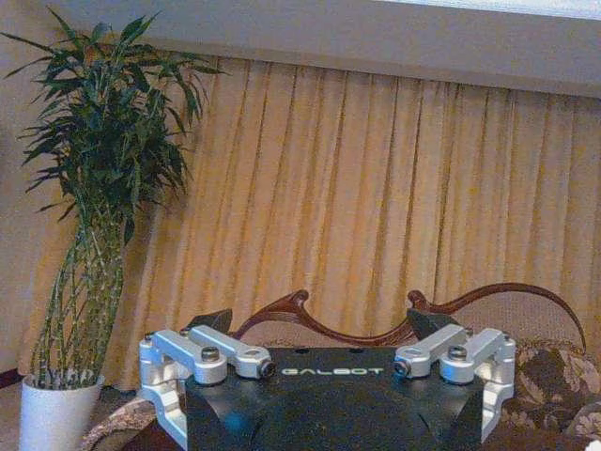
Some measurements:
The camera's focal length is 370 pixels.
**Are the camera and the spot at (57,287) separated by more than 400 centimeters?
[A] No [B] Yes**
A

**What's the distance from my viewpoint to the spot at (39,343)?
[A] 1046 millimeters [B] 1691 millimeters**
B

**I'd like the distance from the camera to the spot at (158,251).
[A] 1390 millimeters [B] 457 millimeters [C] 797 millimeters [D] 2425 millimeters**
D

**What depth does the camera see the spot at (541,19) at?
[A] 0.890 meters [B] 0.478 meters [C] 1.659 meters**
C

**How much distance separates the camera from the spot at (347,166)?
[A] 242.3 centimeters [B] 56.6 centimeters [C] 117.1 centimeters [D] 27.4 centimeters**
A

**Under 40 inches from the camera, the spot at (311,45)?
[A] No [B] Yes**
A

